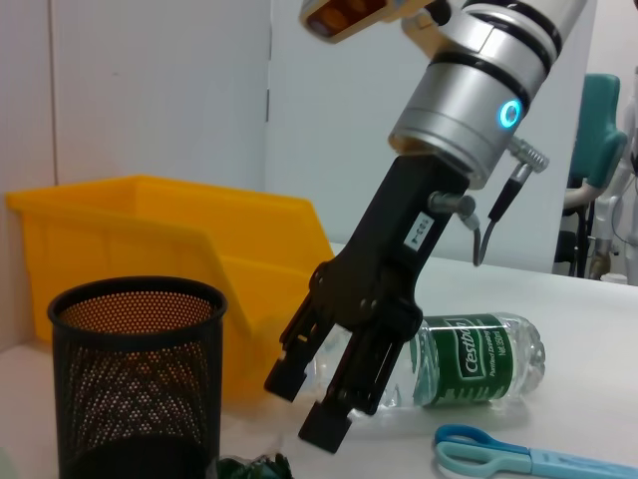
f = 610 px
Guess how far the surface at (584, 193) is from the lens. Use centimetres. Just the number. 148.0
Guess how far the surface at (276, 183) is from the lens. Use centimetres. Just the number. 86.2
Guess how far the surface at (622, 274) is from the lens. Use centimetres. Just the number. 216.5
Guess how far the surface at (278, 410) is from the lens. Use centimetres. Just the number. 40.4
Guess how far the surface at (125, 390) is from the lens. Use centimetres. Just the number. 27.4
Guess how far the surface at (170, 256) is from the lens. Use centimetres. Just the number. 39.1
